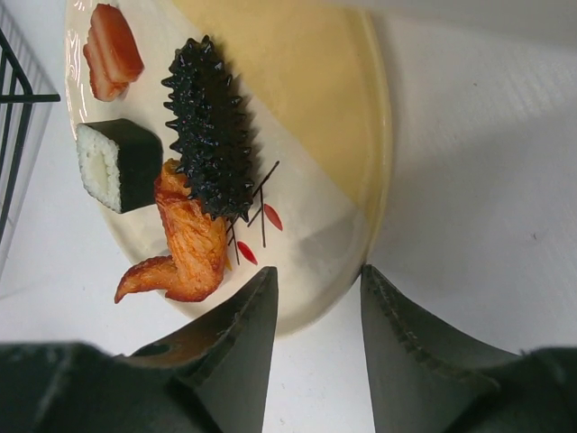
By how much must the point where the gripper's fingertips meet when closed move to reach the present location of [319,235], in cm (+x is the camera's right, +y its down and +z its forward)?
(0.0, -1.1, 0.6)

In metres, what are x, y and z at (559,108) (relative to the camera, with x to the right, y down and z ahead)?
(0.072, -0.029, 0.096)

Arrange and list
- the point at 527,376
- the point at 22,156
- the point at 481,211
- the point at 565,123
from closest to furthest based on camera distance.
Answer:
1. the point at 527,376
2. the point at 565,123
3. the point at 481,211
4. the point at 22,156

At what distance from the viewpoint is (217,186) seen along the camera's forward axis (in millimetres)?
149

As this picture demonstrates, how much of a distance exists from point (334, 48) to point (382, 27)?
0.016 m

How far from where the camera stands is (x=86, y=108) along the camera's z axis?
219 mm

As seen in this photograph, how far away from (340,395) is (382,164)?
119 millimetres

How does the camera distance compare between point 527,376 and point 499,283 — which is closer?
point 527,376

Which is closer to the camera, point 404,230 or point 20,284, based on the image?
point 404,230

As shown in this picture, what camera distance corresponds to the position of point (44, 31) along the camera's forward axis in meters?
0.263

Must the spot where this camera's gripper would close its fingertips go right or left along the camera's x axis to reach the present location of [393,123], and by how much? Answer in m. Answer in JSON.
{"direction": "right", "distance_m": 0.022}

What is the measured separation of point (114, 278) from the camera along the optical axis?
30.9 cm

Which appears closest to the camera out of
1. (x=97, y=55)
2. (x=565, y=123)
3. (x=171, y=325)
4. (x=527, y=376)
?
(x=527, y=376)

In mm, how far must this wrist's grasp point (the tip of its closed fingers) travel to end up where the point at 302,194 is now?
29

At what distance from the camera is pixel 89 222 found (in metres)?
0.306

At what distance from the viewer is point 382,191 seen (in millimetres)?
134

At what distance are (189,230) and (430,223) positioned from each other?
9.7 cm

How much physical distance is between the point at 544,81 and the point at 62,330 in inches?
18.92

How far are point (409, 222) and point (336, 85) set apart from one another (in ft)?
0.174

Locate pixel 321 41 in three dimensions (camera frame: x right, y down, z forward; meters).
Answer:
(0.011, -0.057, 0.127)

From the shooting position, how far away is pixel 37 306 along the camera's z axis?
0.464 m

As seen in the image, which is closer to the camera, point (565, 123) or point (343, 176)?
point (565, 123)

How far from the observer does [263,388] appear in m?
0.099

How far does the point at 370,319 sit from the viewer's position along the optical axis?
10.5 centimetres

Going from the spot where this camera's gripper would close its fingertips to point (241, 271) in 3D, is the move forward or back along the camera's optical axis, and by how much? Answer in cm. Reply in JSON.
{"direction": "forward", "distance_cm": 3.7}

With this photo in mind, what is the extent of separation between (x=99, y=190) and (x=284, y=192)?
10.2 cm

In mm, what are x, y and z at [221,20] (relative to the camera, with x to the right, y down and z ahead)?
(-24, -71, 144)
